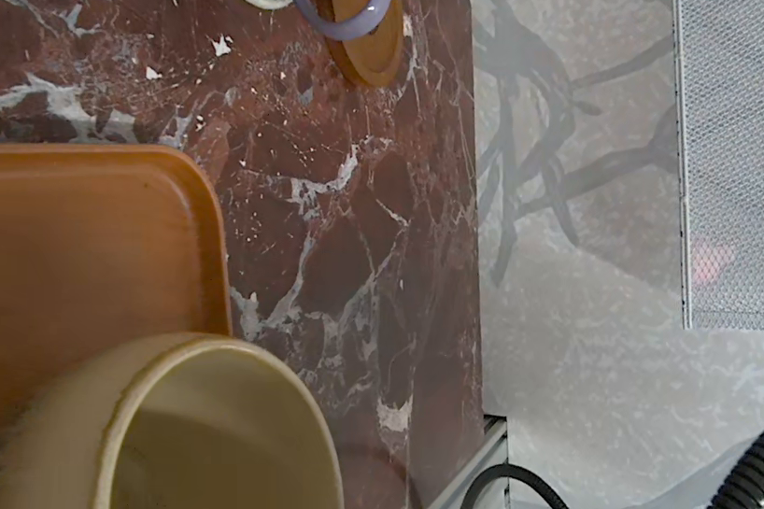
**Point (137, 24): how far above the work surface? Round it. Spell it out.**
zero centimetres

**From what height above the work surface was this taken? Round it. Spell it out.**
twenty-one centimetres

